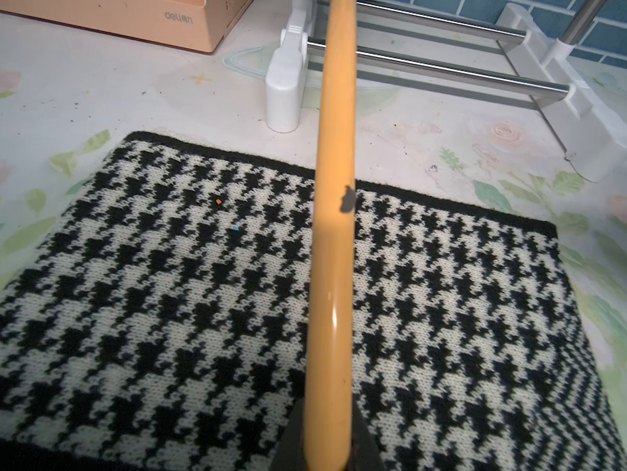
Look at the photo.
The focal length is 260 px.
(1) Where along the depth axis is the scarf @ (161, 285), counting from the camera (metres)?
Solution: 0.165 m
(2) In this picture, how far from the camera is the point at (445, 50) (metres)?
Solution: 0.404 m
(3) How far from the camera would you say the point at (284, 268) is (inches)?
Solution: 7.0 in
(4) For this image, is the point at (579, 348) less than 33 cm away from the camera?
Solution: yep
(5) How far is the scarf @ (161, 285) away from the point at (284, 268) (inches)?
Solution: 3.0 in
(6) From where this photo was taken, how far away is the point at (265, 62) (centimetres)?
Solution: 34.0 cm
